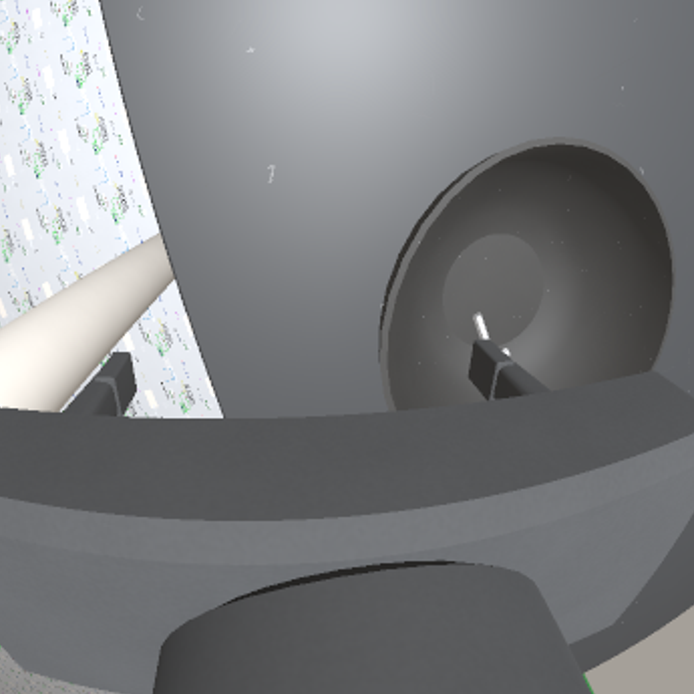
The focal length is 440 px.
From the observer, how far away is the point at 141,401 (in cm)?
127.7

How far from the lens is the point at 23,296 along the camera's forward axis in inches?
42.68

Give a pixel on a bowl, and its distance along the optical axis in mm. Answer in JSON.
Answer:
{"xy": [530, 276], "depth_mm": 249}

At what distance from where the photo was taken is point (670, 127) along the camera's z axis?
23.1 cm

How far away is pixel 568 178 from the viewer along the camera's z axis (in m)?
0.196

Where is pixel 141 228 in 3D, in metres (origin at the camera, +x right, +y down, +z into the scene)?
(-0.559, -0.318, 1.070)

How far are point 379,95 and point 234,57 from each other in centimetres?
7.8

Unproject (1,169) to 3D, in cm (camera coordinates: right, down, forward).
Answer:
(-101.3, -49.6, 91.9)

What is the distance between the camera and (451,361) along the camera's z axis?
25.8cm

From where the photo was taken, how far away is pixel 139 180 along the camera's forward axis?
101.7cm

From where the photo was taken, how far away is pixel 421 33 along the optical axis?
18.9 centimetres

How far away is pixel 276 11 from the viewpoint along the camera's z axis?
0.174 metres

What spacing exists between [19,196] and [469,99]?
4.283ft
